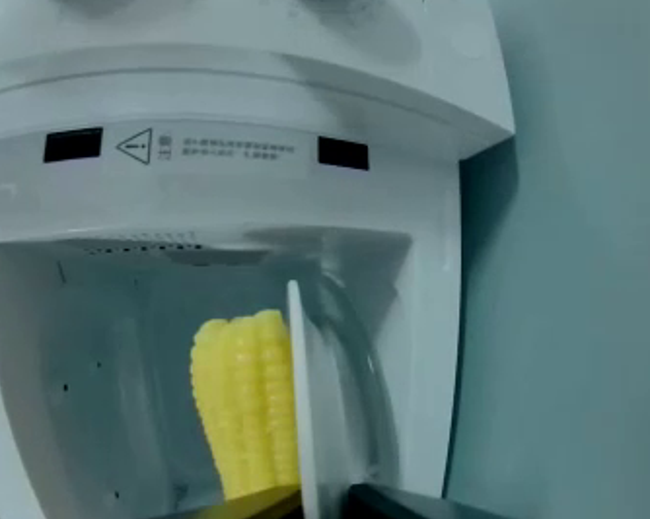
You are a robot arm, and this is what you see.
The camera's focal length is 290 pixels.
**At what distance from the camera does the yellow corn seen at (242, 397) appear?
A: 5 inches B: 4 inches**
B

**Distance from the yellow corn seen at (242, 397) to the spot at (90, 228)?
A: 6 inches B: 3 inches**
B

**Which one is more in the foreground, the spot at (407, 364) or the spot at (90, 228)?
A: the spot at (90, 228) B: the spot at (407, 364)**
A

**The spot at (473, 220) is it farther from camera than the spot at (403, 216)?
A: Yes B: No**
A

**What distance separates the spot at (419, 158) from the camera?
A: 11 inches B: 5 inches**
B

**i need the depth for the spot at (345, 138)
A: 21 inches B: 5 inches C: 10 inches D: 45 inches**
B

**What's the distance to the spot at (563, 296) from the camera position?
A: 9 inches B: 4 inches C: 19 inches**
B

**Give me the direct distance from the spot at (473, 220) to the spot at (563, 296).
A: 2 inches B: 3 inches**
B

